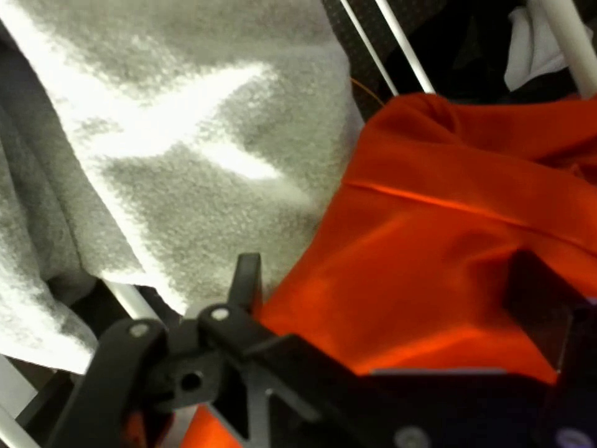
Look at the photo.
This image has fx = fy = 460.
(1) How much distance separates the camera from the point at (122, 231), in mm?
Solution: 191 mm
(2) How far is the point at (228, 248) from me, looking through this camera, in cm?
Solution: 19.8 cm
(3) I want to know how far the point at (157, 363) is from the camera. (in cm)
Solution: 10.5 cm
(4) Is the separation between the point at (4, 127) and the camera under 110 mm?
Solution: no
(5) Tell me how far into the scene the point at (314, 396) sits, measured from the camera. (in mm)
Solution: 81 mm
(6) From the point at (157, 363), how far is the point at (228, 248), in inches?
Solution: 3.7 in
